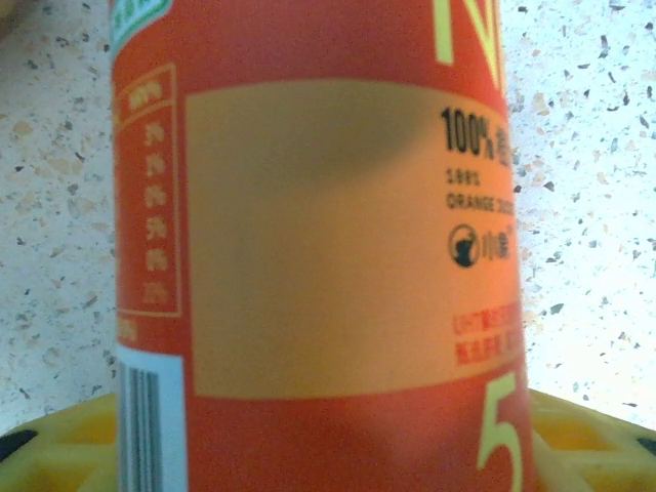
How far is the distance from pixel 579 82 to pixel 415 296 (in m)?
0.088

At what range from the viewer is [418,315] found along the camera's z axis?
4.6 centimetres

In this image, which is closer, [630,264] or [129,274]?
[129,274]

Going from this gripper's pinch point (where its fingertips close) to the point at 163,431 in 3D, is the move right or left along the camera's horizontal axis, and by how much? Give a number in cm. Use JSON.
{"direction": "left", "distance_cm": 2.1}

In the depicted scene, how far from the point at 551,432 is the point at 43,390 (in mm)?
109

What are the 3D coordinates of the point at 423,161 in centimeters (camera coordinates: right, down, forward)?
(1.1, -1.0, 4.7)

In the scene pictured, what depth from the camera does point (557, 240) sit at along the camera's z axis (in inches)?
3.94

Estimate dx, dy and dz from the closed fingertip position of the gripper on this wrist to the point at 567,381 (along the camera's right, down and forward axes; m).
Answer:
(0.060, 0.001, 0.009)

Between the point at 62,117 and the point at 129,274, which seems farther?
the point at 62,117

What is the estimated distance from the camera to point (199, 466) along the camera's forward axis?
45 millimetres

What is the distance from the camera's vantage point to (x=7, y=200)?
3.64 inches

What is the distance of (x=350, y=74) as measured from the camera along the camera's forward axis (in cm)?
4.5

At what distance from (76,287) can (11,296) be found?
0.050 feet

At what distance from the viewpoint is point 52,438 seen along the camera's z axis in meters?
0.062

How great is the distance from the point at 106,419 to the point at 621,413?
0.396 feet

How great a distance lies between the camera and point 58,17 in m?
0.091

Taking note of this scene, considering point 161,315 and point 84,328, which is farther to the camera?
point 84,328

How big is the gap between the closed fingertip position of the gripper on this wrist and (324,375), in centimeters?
5.4

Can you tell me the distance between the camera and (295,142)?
44 mm

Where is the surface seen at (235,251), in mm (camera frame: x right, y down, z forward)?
(-10, 1, 44)

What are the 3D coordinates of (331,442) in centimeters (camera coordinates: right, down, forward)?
(0.0, 2.1, 4.3)

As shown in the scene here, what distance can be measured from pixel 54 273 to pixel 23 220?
0.014 m

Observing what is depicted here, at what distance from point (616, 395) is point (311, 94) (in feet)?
0.366

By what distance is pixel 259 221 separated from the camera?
0.044m
